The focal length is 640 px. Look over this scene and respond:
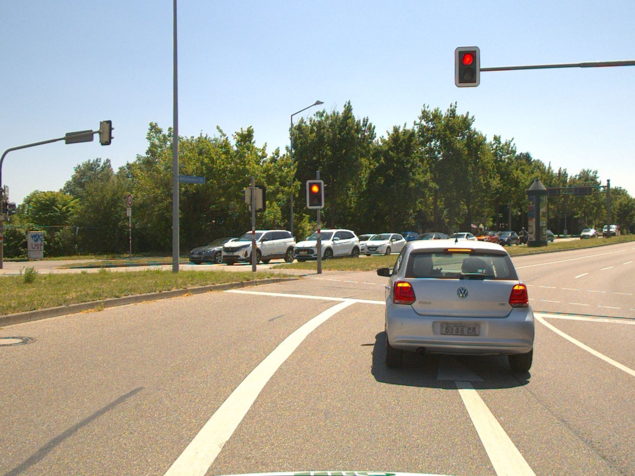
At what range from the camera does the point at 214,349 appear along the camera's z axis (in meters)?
8.53

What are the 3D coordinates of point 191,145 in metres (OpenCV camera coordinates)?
(-7.84, -5.49, 39.85)

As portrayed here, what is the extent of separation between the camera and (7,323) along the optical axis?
1018 cm

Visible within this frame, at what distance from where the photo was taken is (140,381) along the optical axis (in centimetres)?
663

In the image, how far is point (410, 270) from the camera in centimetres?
730

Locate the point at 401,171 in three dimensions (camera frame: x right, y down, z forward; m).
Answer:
(7.38, -5.60, 56.80)

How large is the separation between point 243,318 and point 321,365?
4129mm

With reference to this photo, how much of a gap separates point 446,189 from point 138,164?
117 ft

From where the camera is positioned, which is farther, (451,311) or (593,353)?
(593,353)

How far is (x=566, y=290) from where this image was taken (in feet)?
60.5

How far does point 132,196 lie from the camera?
133 ft

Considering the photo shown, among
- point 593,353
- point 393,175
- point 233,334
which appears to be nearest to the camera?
point 593,353

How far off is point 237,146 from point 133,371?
117 ft

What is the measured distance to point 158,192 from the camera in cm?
4036

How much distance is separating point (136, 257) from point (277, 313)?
97.8 ft

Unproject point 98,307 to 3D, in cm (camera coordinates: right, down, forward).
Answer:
(-425, 128, 1241)

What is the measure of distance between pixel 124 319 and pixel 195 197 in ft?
114

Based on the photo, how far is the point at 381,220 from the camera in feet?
219

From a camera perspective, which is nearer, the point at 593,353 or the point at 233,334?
the point at 593,353

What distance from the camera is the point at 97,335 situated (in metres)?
9.55

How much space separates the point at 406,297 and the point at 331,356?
4.83 feet

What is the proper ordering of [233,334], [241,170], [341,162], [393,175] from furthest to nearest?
[393,175]
[341,162]
[241,170]
[233,334]

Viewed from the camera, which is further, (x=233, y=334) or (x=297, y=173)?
(x=297, y=173)
